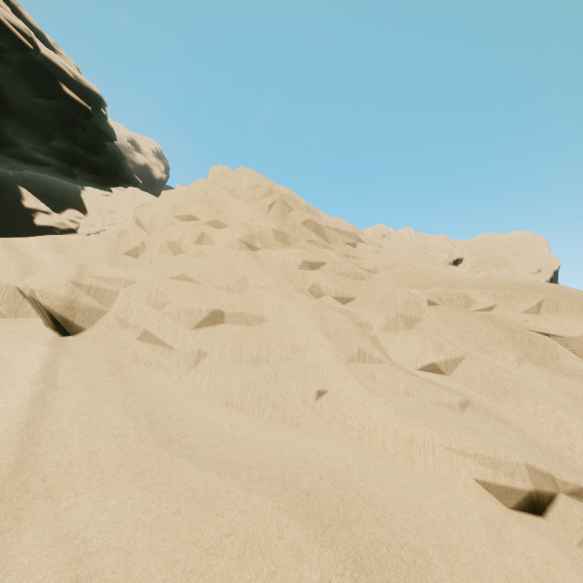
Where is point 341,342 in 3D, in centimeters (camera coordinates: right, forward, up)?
(43, 254, -45)

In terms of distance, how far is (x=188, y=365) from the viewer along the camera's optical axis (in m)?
2.57

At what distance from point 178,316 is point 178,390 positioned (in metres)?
0.70

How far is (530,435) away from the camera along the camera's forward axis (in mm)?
1952

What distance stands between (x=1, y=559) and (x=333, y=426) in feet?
5.40

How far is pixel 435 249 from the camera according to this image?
49781 millimetres

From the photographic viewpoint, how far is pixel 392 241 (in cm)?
5484

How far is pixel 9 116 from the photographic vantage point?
34.2ft

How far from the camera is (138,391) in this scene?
220 centimetres

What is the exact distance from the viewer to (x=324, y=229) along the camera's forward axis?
4668 mm

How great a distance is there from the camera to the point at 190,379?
8.23ft

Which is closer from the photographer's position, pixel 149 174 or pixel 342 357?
pixel 342 357

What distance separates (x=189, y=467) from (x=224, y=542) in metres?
0.48

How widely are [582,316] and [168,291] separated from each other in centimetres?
400

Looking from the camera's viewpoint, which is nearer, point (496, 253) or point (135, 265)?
point (135, 265)

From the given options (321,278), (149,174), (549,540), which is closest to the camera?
(549,540)

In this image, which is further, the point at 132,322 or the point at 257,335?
the point at 132,322

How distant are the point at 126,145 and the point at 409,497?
9167 centimetres

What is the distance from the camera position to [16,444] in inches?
58.0

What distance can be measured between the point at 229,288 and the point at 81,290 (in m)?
1.41

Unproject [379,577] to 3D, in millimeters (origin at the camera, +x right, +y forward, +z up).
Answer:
(314, 1041, -1023)

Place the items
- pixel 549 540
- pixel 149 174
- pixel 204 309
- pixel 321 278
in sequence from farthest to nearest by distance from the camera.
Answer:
pixel 149 174 > pixel 321 278 > pixel 204 309 > pixel 549 540

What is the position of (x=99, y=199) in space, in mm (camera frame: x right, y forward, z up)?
(-38790, 58969, 18520)
